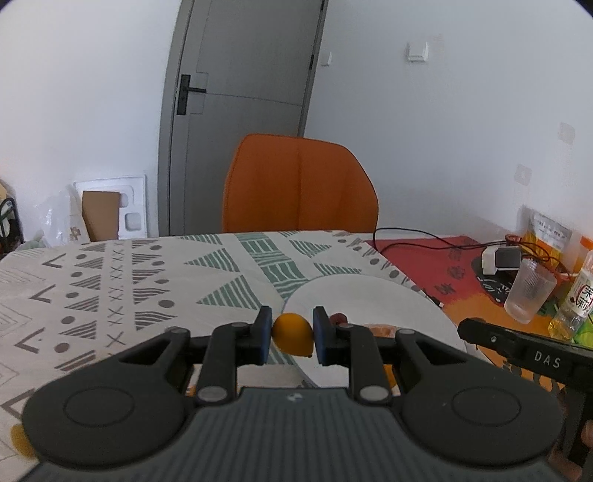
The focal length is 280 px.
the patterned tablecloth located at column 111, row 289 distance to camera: 281 millimetres
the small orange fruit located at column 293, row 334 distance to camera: 126 millimetres
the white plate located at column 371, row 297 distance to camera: 330 millimetres
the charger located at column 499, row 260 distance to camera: 489 millimetres
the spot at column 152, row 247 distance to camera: 383 millimetres
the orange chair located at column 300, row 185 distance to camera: 774 millimetres
